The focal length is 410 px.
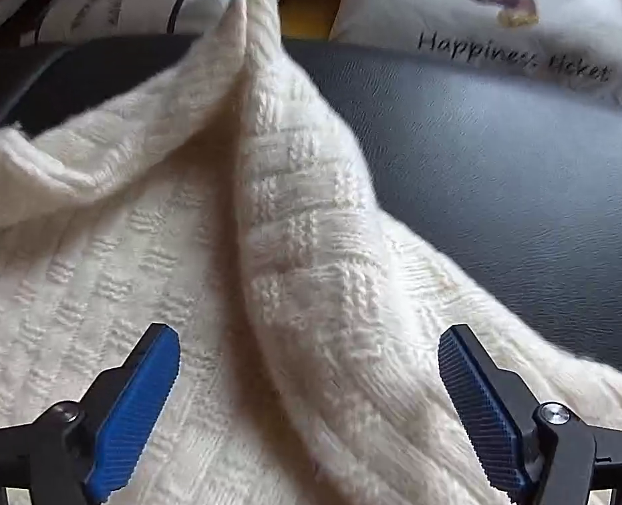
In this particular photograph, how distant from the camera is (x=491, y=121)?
0.247 metres

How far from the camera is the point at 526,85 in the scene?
265 mm

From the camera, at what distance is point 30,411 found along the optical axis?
0.503ft

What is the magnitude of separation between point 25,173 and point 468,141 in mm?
250

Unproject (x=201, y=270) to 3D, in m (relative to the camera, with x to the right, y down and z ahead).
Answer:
(-0.050, 0.009, 0.184)

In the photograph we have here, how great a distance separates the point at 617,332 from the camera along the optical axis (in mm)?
175

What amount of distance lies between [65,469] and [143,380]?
0.125 ft

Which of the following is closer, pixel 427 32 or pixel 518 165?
pixel 518 165

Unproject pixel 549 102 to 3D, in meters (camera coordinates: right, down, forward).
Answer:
(0.179, -0.108, 0.255)

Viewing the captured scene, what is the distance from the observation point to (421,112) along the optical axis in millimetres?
253

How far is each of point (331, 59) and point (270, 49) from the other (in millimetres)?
124

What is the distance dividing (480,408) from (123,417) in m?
0.083

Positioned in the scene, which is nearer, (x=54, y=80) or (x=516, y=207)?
(x=516, y=207)

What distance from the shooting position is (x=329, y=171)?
0.520 feet

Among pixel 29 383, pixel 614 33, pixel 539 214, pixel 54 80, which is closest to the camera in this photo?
pixel 29 383

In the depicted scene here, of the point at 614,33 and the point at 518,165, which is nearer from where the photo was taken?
the point at 518,165

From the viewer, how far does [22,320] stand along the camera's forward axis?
0.573 ft

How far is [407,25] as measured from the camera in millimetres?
479

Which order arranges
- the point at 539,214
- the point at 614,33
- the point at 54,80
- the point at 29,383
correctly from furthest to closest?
the point at 614,33, the point at 54,80, the point at 539,214, the point at 29,383

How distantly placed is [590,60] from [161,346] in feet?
2.010

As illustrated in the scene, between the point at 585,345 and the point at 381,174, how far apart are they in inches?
5.85

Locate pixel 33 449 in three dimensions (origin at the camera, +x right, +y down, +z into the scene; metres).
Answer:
(-0.054, 0.040, 0.061)

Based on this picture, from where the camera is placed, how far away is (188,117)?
18.2cm
